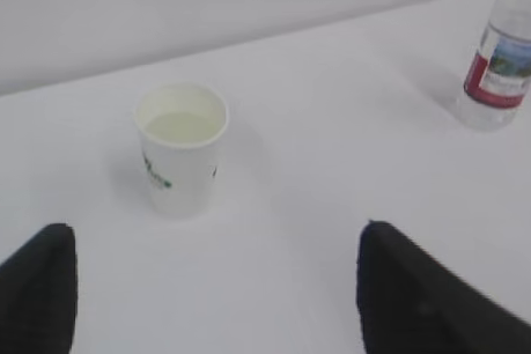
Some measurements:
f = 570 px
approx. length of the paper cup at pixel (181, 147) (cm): 12.5
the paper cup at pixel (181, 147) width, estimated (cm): 6.7
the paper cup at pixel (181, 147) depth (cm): 45.0
